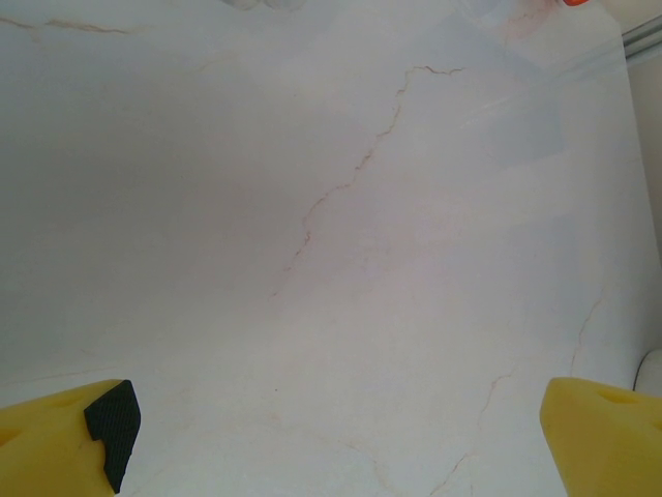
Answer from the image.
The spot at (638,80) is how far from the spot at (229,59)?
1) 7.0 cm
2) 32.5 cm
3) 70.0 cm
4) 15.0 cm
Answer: 3) 70.0 cm
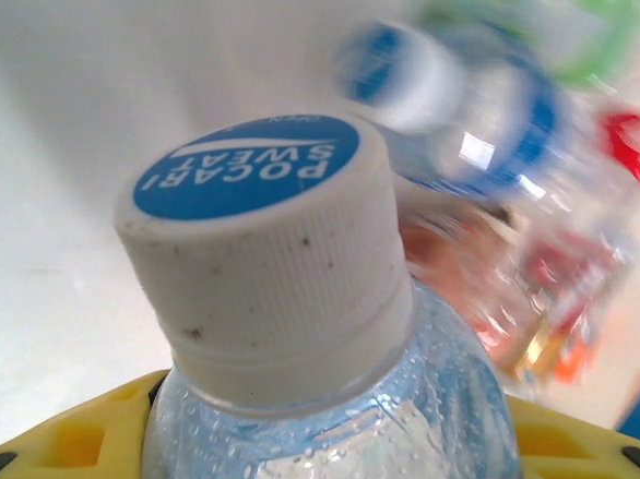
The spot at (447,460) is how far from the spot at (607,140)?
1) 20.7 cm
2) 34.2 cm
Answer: 2) 34.2 cm
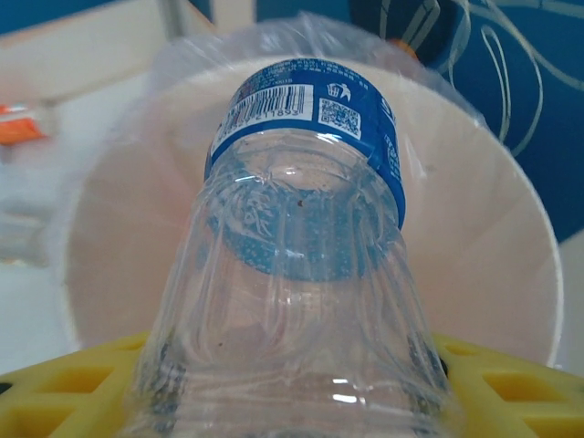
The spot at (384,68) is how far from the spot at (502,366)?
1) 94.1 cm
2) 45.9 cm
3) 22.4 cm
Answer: 3) 22.4 cm
